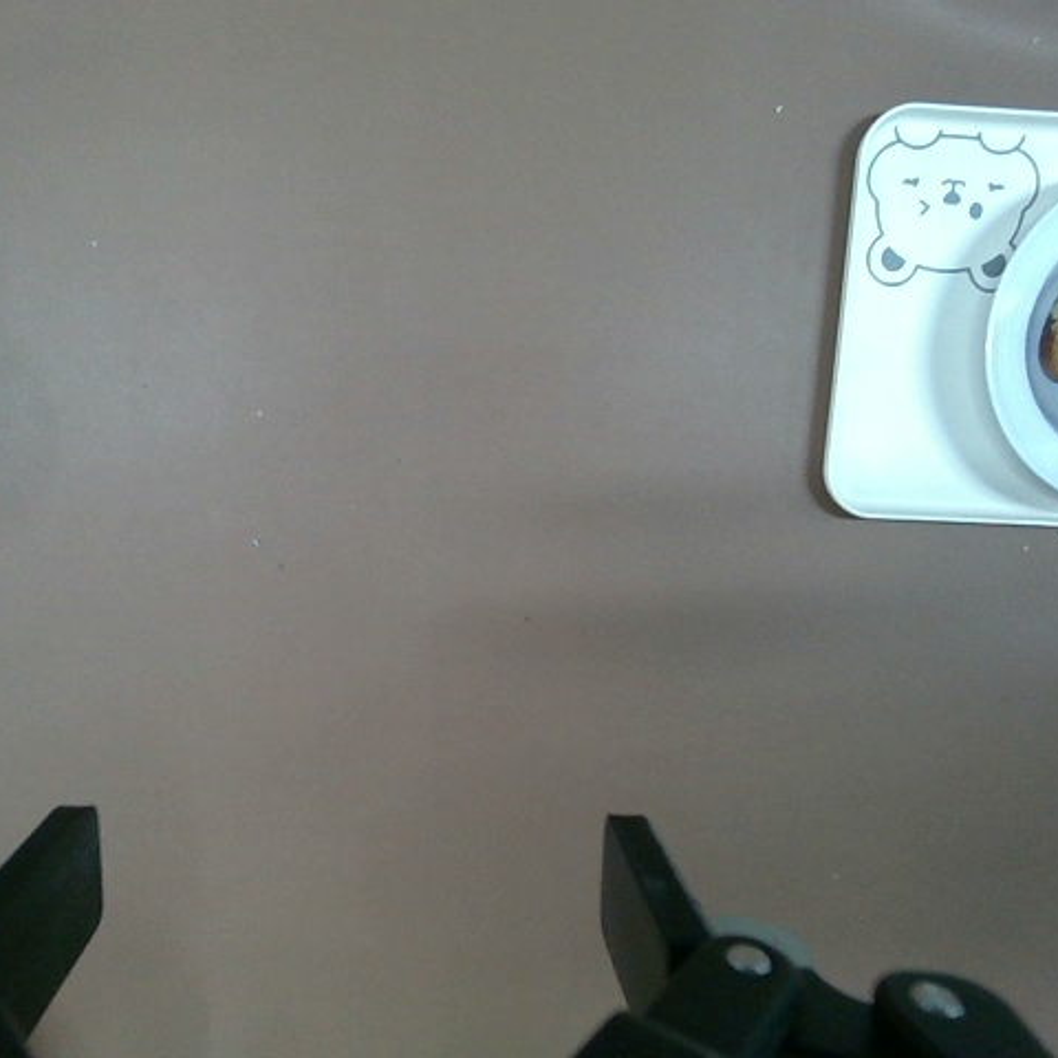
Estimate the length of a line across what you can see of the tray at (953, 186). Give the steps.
Actual size ≈ 27.1 cm
Edges: (964, 522), (980, 108)
Size in the image = √((980 - 964)² + (522 - 108)²) = 414 px
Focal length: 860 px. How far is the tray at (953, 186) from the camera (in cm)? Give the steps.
Distance from the camera = focal length · actual size / size in the image = 860 · 27.1 / 414 = 56.3 cm
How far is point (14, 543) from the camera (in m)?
0.563
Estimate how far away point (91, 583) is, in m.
0.569
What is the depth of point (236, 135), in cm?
53.7
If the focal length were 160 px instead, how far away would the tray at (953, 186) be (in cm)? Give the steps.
Distance from the camera = focal length · actual size / size in the image = 160 · 27.1 / 414 = 10.5 cm
